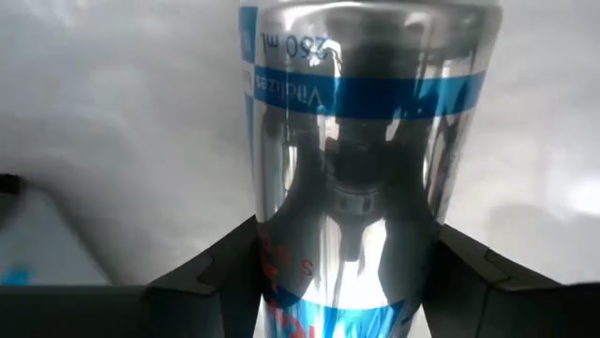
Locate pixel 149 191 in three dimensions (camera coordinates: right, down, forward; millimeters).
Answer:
(-58, 7, 115)

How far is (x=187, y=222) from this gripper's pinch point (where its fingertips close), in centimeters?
5.9

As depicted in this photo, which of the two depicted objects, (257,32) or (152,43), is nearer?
(257,32)

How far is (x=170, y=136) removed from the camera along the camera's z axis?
103 mm

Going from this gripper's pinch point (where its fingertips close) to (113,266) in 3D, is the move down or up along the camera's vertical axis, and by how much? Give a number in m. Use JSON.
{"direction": "down", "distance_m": 0.023}

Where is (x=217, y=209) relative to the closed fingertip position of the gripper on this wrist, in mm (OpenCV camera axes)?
(-44, -4, 12)

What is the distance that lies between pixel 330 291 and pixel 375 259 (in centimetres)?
1.3

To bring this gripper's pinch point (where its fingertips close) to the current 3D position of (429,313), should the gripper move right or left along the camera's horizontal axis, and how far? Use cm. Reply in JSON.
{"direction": "right", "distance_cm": 2.5}

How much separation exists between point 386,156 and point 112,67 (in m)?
0.084

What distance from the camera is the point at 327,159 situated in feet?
0.201

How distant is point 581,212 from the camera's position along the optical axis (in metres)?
0.133

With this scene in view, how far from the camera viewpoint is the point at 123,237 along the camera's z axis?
127 millimetres

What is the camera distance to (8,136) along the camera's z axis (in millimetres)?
100

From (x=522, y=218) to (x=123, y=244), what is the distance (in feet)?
0.572

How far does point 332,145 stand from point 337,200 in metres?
0.012

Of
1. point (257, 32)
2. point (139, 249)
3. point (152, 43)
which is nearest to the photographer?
point (257, 32)

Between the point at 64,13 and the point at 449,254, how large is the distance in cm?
11.9

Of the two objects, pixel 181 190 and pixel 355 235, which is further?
pixel 181 190

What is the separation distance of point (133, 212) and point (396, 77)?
112 millimetres

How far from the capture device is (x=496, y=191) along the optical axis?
0.404ft

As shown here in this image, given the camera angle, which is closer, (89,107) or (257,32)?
(257,32)

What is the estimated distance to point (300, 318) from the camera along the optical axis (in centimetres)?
7.7

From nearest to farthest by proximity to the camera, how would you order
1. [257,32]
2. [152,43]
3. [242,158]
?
[257,32]
[152,43]
[242,158]

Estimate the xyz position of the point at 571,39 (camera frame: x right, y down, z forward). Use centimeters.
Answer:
(8.2, -4.0, 9.1)

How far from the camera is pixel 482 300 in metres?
0.062

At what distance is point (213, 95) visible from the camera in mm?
95

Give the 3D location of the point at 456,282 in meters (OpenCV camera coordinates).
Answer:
(0.036, 0.026, 0.070)
